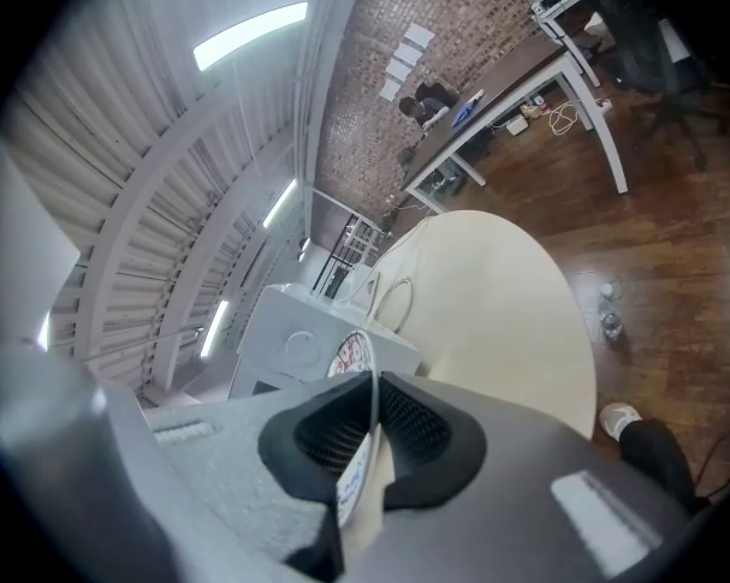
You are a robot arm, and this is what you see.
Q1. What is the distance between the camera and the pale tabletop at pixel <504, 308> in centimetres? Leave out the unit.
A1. 18.9

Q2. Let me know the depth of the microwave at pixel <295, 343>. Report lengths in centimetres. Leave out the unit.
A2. 20.7

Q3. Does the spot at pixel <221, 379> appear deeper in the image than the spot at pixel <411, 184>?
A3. Yep.

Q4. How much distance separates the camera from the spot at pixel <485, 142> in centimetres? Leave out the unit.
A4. 159.3

